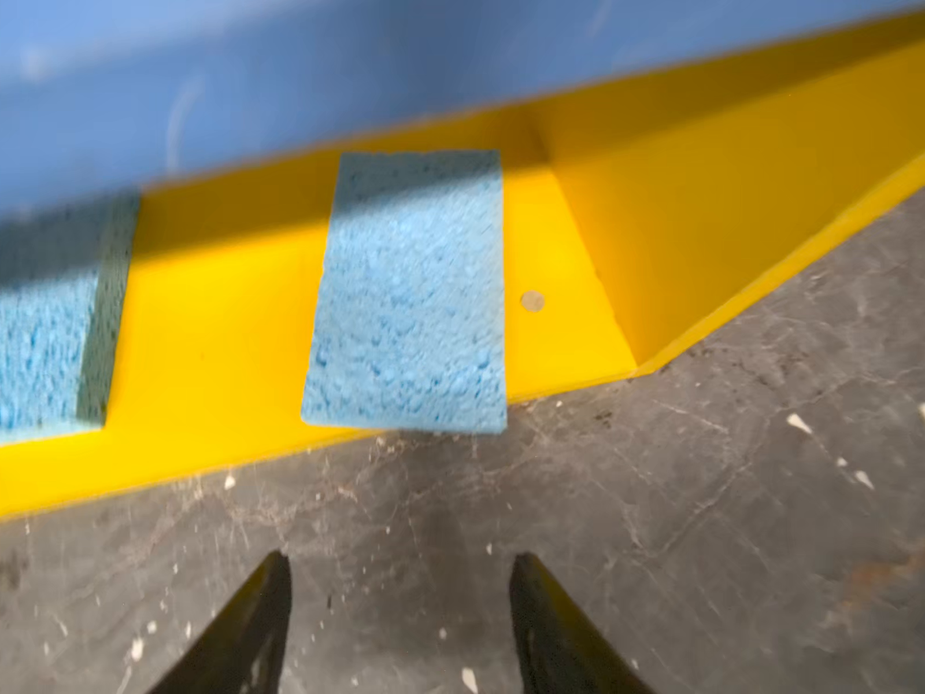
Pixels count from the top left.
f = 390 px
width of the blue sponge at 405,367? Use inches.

I'd estimate 2.9 in.

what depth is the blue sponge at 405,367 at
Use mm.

Depth: 146 mm.

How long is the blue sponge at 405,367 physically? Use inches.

I'd say 4.7 in.

